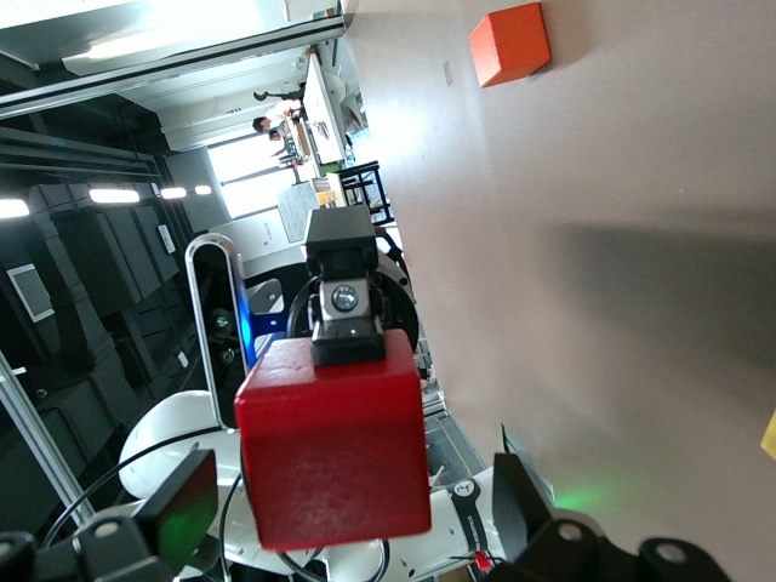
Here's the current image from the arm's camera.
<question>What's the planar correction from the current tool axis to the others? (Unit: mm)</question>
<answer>right by 115 and up by 242</answer>
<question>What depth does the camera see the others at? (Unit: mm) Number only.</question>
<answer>395</answer>
